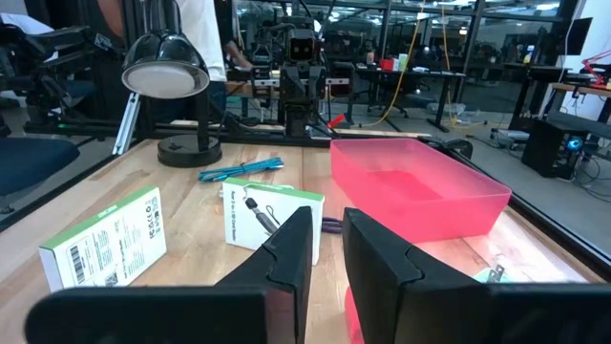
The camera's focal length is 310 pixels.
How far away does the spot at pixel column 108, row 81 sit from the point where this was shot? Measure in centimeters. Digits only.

233.3

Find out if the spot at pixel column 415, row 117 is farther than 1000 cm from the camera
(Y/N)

N

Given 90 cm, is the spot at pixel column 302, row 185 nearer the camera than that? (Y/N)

Y

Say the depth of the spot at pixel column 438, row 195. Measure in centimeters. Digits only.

55.3

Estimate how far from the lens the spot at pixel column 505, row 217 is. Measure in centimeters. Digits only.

49.1

